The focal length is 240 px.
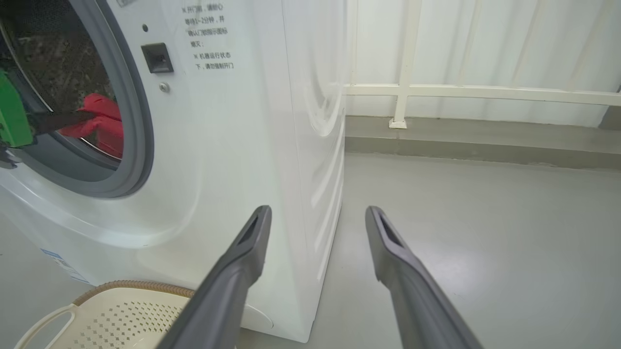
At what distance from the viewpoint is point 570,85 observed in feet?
2.572

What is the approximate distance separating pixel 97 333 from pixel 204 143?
0.433 m

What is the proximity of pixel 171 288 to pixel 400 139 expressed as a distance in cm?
82.9

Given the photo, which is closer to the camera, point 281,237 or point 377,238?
point 377,238

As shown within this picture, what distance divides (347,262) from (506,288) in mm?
322

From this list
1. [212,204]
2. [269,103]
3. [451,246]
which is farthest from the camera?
[451,246]

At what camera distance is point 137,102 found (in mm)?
206

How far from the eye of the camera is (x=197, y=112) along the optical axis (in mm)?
175

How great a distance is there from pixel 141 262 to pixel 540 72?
1262 millimetres

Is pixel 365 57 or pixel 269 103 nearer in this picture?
pixel 269 103

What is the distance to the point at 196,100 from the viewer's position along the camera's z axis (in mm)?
169

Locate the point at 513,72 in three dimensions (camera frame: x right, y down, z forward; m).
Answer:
(0.730, -0.358, 0.809)

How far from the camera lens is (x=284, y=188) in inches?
8.20

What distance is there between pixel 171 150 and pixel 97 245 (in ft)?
0.911

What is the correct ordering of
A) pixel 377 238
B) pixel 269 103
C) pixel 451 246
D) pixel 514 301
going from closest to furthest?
pixel 377 238
pixel 269 103
pixel 514 301
pixel 451 246

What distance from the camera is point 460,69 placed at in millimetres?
842

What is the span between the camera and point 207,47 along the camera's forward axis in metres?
0.146

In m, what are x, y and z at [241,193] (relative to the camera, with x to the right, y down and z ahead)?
(-0.060, 0.018, 0.212)

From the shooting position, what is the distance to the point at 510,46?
0.780m

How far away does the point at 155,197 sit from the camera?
281mm

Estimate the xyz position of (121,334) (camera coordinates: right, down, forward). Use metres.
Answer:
(-0.329, 0.284, 0.398)

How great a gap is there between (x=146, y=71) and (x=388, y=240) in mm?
218

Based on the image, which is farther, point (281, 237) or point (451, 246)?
point (451, 246)
